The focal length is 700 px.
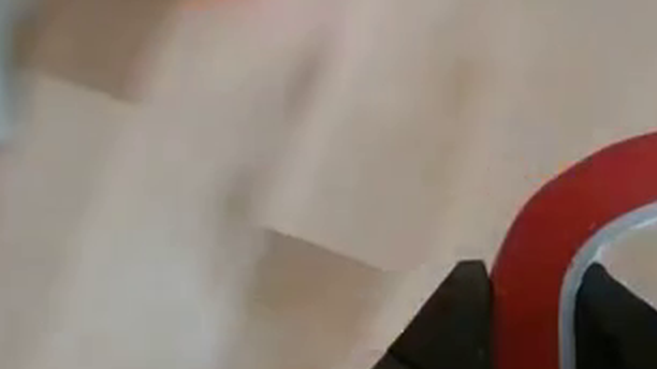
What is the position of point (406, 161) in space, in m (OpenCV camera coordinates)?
(0.023, -0.007, 0.202)

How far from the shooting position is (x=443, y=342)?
7.5 centimetres

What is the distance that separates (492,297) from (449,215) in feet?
0.367

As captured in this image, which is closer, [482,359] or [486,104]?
[482,359]

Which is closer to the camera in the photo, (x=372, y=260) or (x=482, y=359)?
(x=482, y=359)

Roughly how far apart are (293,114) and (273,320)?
6.0 centimetres

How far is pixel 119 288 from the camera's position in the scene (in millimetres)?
209

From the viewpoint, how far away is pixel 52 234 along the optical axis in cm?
21.0

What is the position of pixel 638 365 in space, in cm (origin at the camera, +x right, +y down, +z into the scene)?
(3.1, 1.9, 6.6)

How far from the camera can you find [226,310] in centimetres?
20.8

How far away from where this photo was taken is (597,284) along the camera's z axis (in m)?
0.089

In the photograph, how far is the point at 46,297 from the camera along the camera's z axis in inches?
8.30

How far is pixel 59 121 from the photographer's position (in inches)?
8.16

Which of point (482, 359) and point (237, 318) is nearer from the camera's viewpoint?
point (482, 359)

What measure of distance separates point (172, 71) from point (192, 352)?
0.080 m

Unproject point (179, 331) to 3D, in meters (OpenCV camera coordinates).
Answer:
(-0.041, 0.042, 0.209)

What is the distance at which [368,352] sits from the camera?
206 millimetres

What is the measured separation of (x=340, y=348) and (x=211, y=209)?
0.055 meters

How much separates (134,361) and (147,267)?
0.089 ft

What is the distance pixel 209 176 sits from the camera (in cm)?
20.6

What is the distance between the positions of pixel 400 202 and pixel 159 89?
0.075 metres
